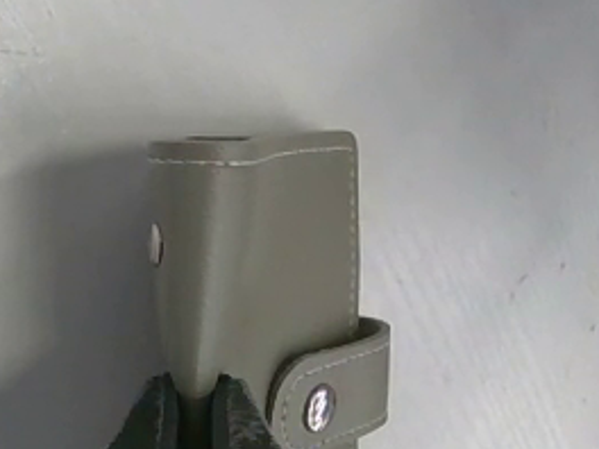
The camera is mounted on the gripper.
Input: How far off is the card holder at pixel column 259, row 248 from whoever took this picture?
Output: I'd say 0.148 meters.
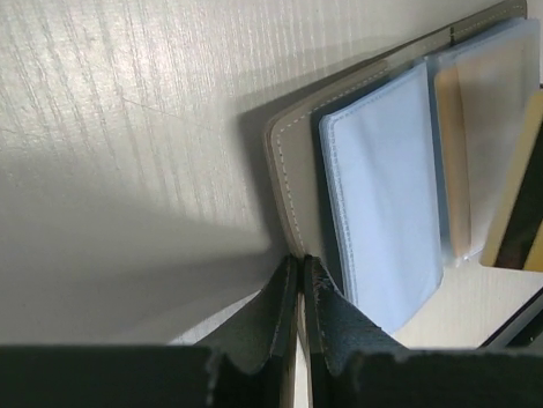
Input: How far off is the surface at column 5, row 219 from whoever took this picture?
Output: I'd say 0.098 meters.
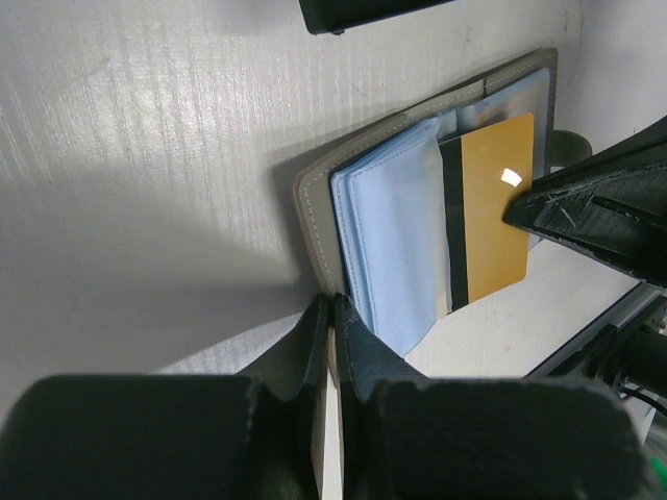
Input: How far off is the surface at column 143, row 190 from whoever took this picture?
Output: I'd say 0.104 meters.
